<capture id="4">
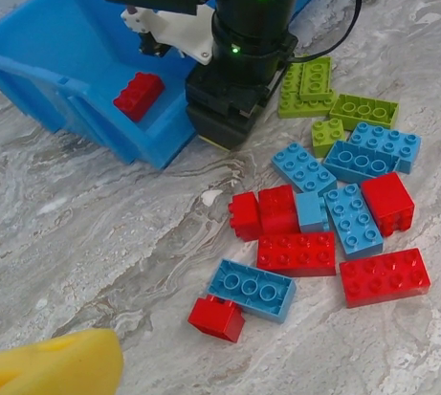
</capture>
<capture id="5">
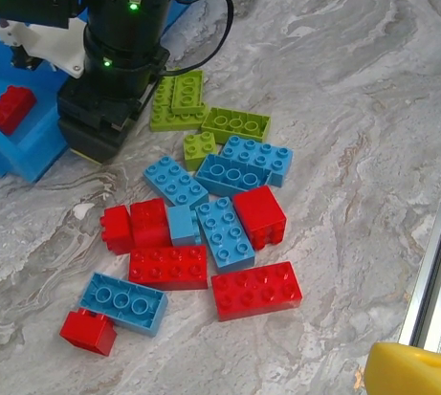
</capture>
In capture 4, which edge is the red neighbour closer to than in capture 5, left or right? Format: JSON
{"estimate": "right"}
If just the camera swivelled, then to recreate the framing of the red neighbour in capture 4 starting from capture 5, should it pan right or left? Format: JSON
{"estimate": "left"}
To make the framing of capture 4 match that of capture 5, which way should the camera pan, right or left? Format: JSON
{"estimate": "right"}
